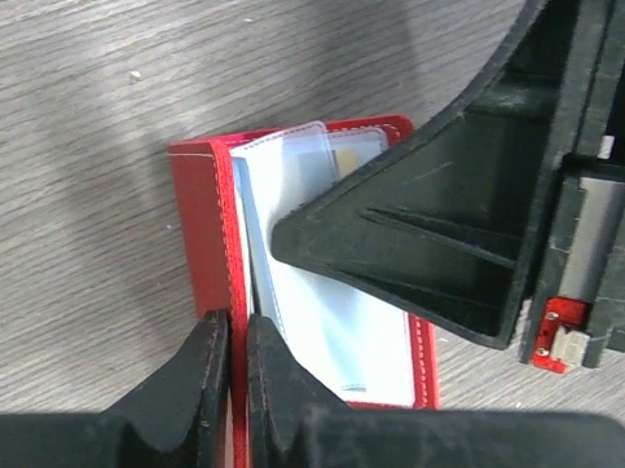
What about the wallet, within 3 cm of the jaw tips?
no
